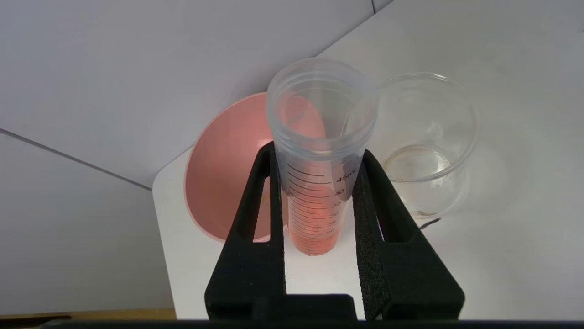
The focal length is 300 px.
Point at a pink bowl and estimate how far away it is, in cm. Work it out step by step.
Position in the image: (236, 134)
Endpoints: (195, 223), (256, 94)
Span in pixels = sqrt((256 - 195)^2 + (223 - 94)^2) = 143 px
True span ≈ 13.9 cm
Distance = focal length * true span / span in pixels = 300 * 13.9 / 143 = 29.2 cm
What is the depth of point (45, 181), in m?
0.350
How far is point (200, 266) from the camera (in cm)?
33.8
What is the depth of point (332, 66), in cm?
10.0
